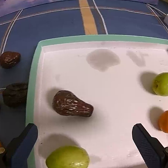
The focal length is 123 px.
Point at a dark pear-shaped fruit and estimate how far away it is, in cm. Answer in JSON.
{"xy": [71, 106], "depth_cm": 15.1}
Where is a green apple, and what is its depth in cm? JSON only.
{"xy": [165, 84], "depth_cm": 15.6}
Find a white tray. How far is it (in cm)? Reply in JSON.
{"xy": [104, 38], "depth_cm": 20.6}
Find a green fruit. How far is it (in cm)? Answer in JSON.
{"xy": [67, 160], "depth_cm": 11.8}
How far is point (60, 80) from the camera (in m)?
0.196
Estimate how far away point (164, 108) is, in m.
0.175
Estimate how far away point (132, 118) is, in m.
0.171
